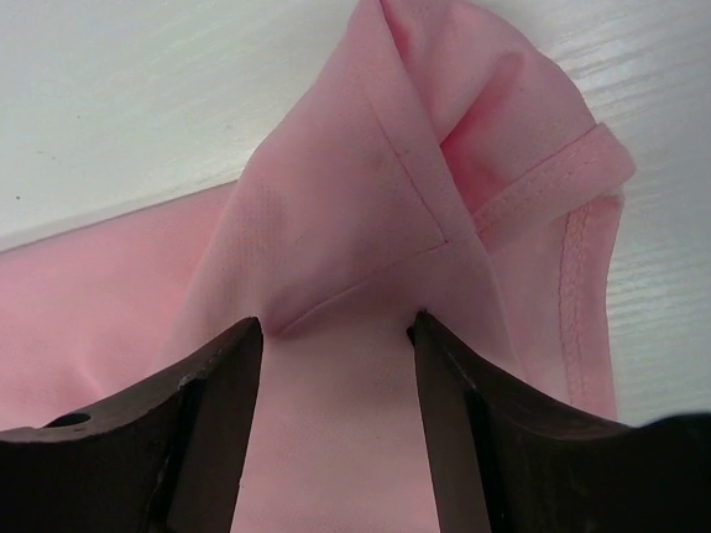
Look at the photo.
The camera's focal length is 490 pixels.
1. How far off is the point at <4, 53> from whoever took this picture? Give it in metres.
Approx. 0.149 metres
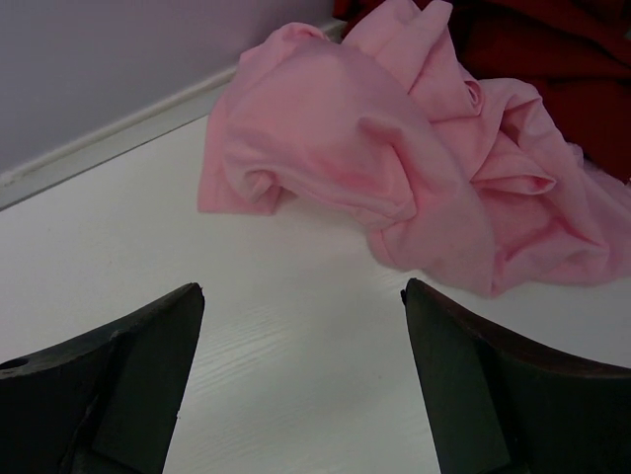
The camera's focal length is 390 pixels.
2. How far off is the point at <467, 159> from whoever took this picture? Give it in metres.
Approx. 0.269 metres
